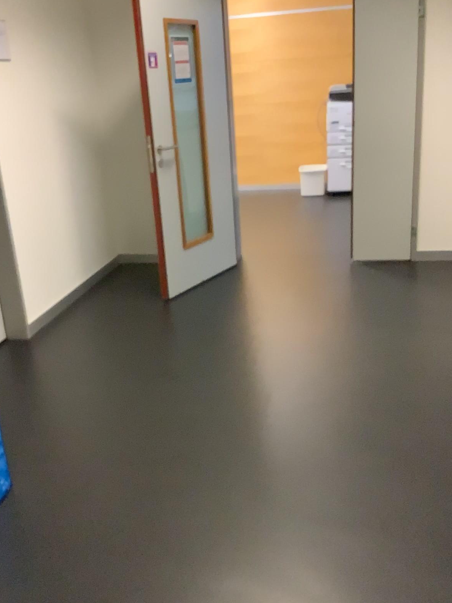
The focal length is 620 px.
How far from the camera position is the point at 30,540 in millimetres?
2051

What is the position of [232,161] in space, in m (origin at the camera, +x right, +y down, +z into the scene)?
(0.05, -1.09, 4.80)

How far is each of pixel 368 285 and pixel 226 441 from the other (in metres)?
2.05

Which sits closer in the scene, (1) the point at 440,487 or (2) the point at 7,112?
(1) the point at 440,487

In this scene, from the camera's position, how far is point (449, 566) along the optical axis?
1835 millimetres

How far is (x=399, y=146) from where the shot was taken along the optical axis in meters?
4.49

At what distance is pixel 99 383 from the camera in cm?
310

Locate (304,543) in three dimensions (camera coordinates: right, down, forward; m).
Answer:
(0.24, 0.75, 1.96)

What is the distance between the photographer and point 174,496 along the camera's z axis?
2215 mm

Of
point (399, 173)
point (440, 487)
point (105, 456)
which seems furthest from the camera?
point (399, 173)

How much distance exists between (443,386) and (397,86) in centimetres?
246

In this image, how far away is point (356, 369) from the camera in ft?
9.98

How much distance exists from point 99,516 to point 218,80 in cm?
326

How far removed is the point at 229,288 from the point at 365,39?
77.3 inches

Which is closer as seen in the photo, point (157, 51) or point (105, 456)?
point (105, 456)

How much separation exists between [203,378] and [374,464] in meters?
1.04

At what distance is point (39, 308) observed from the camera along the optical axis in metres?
3.85

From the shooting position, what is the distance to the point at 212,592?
1808 mm

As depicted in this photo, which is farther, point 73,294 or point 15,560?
point 73,294

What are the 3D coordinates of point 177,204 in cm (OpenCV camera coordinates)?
(-33, -67, 424)

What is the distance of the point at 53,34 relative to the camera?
399 cm

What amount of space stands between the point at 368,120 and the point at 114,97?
1.97m

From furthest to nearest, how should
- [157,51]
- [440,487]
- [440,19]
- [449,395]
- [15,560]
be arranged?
[440,19] > [157,51] > [449,395] > [440,487] > [15,560]
